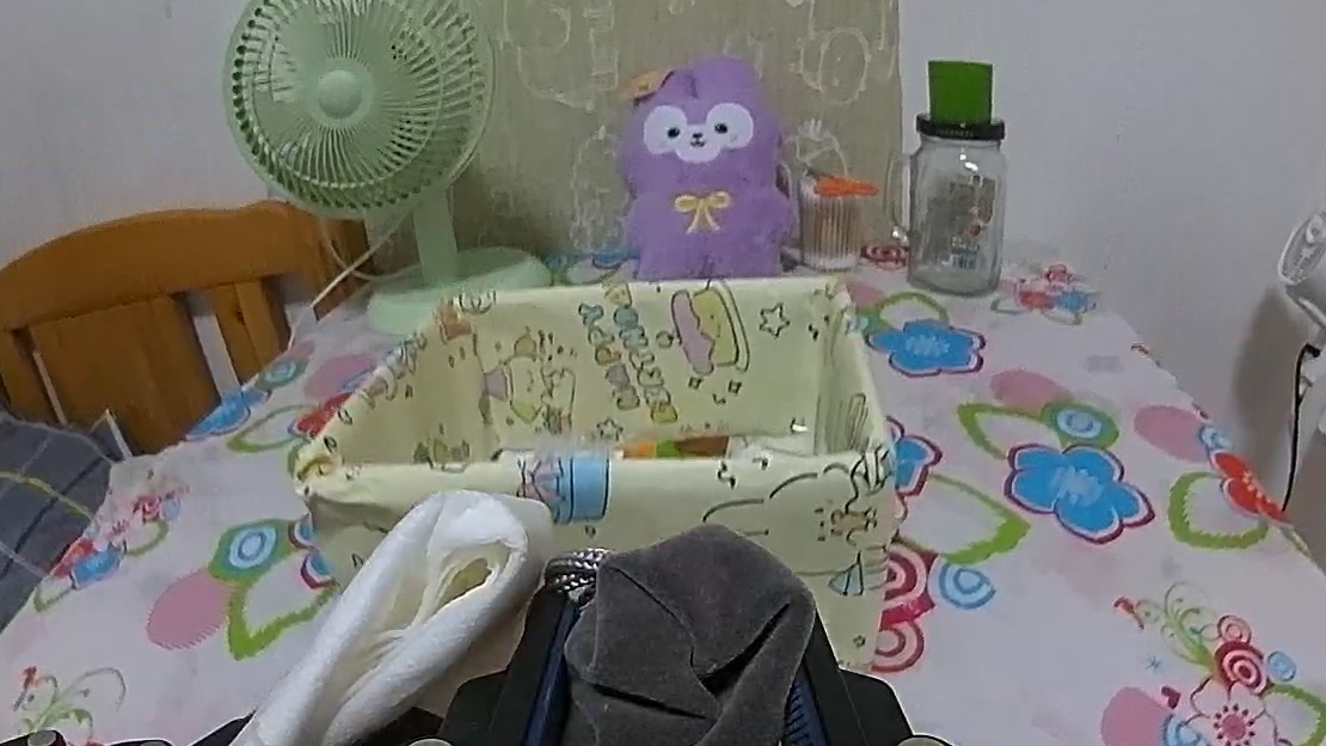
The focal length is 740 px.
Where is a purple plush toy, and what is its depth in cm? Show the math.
Pixel: (700, 153)
Edges: (623, 177), (779, 162)
Span in pixels = √((779 - 623)² + (177 - 162)²) = 157 px
Actual span ≈ 13.0 cm
Distance = focal length × actual span / span in pixels = 740 × 13.0 / 157 = 61.3 cm
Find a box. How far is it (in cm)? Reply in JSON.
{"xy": [547, 396], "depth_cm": 36.5}
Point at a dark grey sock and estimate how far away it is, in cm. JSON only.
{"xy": [693, 628], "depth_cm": 9.4}
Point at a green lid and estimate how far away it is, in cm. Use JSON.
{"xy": [959, 83], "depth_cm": 47.8}
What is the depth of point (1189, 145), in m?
0.576
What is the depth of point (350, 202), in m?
0.511
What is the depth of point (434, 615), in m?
0.103
